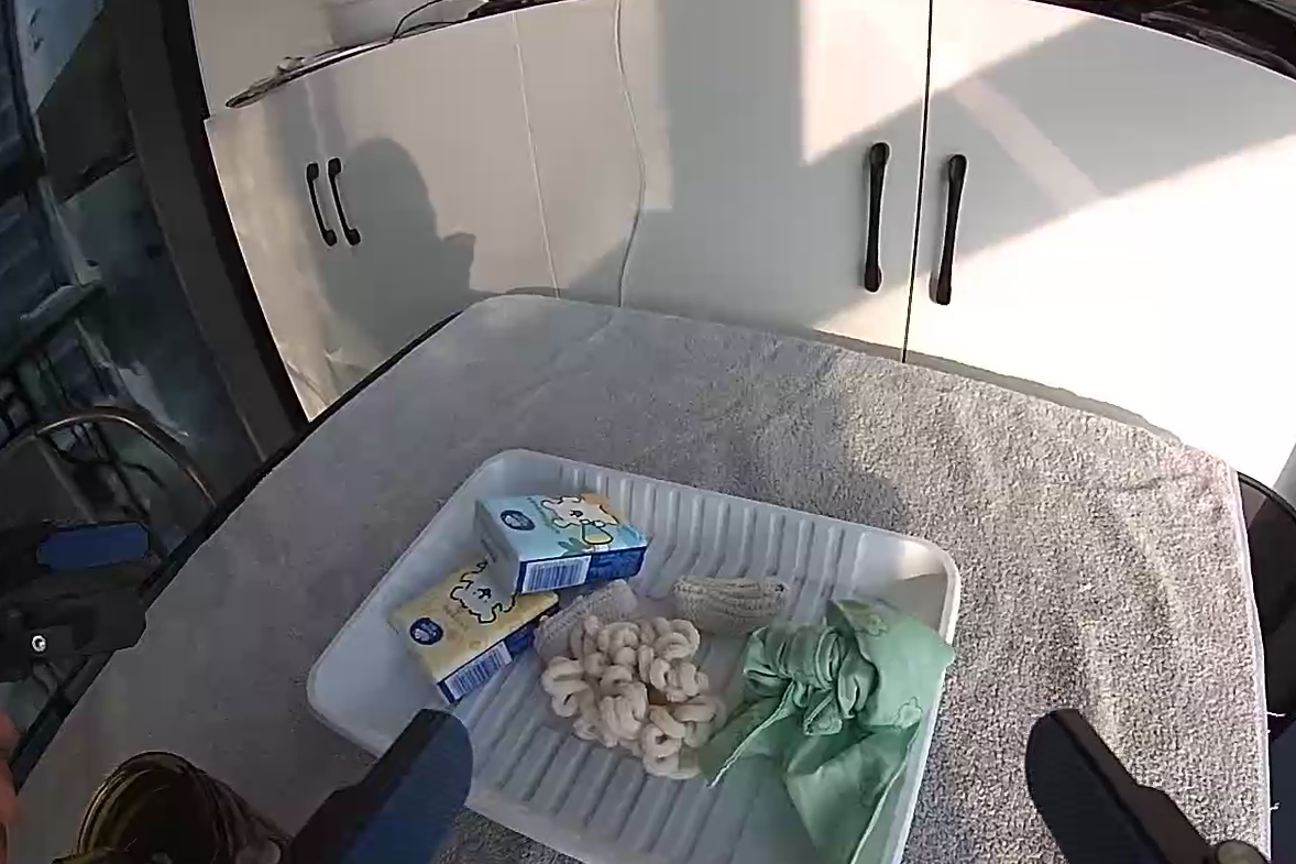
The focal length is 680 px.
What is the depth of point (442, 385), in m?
0.502
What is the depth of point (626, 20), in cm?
45.3
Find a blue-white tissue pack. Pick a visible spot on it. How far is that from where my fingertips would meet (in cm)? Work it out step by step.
Where the fingertips would meet: pixel (752, 708), depth ~ 12.9 cm
Blue-white tissue pack: pixel (563, 543), depth ~ 30.9 cm
Forward = object depth - fingertip depth = 30.9 - 12.9 = 18.0 cm
Right of the fingertips ~ -8.7 cm
Down from the fingertips ~ -2.7 cm
Total distance = sqrt(forward**2 + right**2 + down**2) = sqrt(18.0**2 + (-8.7)**2 + (-2.7)**2) = 20.2 cm
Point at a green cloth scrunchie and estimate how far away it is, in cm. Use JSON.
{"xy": [838, 706], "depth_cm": 24.4}
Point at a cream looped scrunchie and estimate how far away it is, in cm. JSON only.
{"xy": [629, 684], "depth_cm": 26.6}
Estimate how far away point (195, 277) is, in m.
0.867
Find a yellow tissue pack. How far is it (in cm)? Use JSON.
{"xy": [467, 629], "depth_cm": 29.7}
